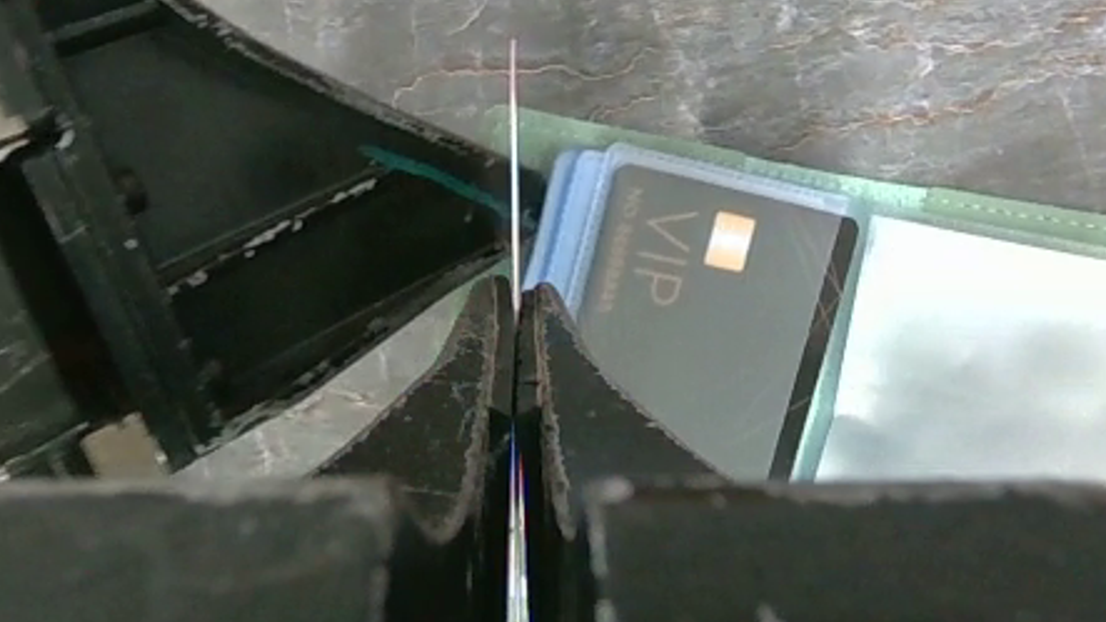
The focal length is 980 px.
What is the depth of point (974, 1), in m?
0.21
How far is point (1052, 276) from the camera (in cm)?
20.0
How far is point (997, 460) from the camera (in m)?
0.20
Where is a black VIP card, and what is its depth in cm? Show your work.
Location: (715, 283)
Edge pixels: (584, 288), (822, 355)
Apparent size = √((822 − 584)² + (355 − 288)²) = 247 px
Actual size ≈ 4.7 cm
Distance from the camera = focal length × actual size ÷ apparent size = 980 × 4.7 ÷ 247 = 18.6 cm
